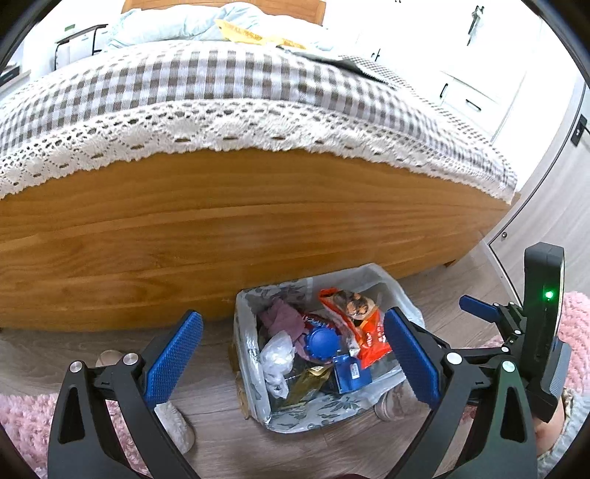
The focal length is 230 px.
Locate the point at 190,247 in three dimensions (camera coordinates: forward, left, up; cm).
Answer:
(20.2, 9.7, 0.0)

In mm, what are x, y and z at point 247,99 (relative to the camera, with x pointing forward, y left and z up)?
(122, 28, 96)

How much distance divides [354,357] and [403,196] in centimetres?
22.3

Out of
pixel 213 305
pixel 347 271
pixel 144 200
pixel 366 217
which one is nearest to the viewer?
pixel 144 200

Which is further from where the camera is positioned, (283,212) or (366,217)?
(366,217)

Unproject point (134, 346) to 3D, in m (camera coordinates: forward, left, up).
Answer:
(0.355, 0.326, -0.205)

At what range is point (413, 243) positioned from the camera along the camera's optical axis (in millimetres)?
372

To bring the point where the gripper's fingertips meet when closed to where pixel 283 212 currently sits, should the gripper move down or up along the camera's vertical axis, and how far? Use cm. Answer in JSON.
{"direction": "up", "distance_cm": 6.7}

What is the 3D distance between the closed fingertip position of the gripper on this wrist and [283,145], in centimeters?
10.3

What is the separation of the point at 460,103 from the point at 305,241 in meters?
1.455

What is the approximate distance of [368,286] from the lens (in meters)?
0.391

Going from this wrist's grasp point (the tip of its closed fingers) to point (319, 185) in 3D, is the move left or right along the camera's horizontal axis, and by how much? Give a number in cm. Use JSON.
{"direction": "right", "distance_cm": 2.5}

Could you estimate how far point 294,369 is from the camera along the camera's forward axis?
0.287 meters

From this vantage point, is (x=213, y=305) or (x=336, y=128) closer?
(x=336, y=128)

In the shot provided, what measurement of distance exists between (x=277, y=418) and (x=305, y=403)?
7.1cm

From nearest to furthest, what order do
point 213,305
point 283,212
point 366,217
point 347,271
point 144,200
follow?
point 144,200, point 283,212, point 366,217, point 213,305, point 347,271

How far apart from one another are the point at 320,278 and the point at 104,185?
0.982 feet

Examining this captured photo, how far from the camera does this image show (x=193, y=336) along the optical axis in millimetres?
100

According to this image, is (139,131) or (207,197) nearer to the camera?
(139,131)

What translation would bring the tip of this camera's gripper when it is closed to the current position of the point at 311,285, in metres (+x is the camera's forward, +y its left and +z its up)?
(0.210, -0.031, -0.023)

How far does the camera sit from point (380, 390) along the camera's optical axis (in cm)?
25.7

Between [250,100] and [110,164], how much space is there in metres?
0.103

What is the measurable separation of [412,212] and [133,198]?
12.57 inches

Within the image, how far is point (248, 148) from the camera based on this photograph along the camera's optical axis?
0.140 m

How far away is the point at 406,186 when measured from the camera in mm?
228

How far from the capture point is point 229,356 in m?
0.404

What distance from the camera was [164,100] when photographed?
0.104 metres
